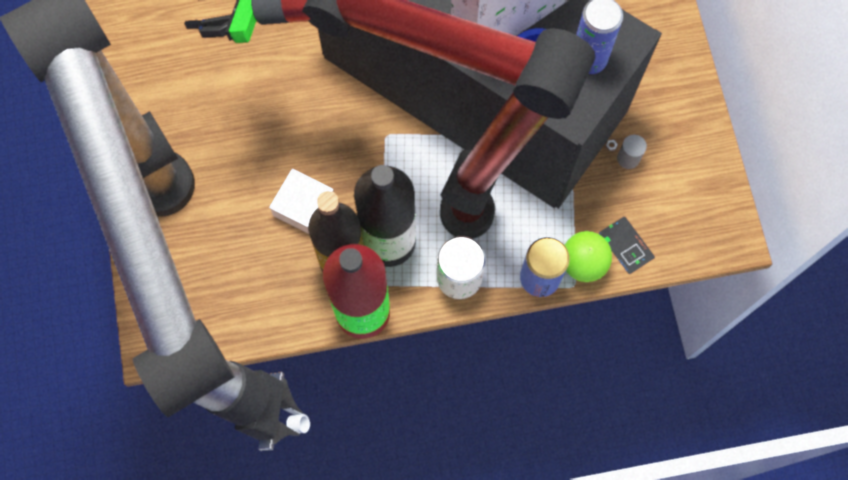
the can near <460, 267> camera depth:
1.68 m.
closer one (the cylinder near <631, 151>, the point at <44, 234>):
The cylinder near <631, 151>.
the point at <515, 147> distance from viewpoint:
1.41 m.
